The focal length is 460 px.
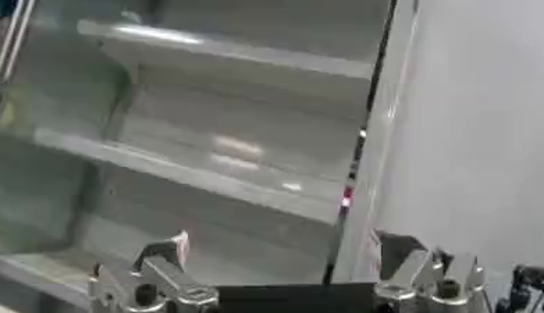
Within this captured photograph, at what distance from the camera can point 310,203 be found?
3.399 ft

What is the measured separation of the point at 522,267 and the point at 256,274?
2.380ft

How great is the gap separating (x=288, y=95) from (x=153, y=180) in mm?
539

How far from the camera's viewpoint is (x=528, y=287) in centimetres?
99.9

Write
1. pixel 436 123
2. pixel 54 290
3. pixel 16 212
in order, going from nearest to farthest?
pixel 54 290
pixel 16 212
pixel 436 123

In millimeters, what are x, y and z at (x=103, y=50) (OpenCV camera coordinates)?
(-551, -346, 1496)

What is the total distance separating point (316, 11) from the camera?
60.41 inches

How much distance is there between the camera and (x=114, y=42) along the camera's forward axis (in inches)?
53.96

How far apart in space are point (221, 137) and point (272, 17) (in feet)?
1.470

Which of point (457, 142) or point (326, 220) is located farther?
point (457, 142)

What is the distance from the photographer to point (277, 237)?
1.411 meters

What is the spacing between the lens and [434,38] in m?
1.533

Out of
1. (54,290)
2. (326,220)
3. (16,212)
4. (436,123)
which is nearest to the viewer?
(326,220)

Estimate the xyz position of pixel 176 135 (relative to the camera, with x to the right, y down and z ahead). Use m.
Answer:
(-0.330, -0.072, 1.584)

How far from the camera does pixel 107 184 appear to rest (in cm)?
160.9

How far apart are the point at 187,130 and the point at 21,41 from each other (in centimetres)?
56.7

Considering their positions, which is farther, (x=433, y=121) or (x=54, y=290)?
(x=433, y=121)

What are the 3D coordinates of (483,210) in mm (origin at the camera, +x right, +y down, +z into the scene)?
(648, 165, 1411)

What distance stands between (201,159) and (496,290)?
99.7 cm

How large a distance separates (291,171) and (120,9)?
2.600ft

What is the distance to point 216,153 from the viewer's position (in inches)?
60.28

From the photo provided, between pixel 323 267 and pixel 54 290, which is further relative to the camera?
pixel 323 267

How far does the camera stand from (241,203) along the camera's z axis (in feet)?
4.802
